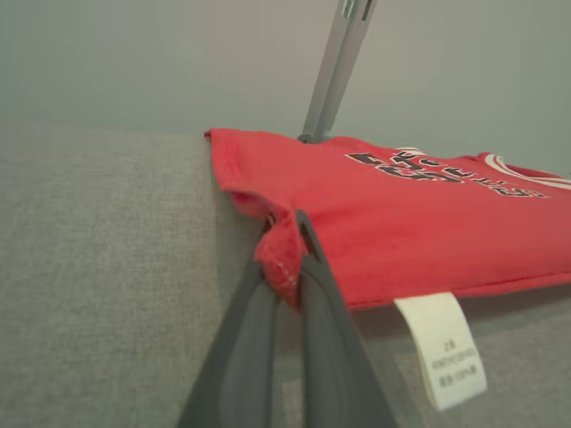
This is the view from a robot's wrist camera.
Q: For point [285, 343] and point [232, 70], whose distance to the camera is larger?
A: point [232, 70]
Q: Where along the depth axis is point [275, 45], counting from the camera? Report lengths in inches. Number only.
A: 19.5
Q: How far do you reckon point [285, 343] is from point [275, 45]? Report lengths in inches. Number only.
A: 20.2
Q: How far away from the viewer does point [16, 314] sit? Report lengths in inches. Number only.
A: 4.3
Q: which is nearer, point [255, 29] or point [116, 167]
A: point [116, 167]
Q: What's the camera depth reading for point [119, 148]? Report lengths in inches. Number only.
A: 8.6
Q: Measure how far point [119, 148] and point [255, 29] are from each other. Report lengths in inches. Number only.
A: 14.7
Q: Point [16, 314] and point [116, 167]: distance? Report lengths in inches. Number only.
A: 4.4
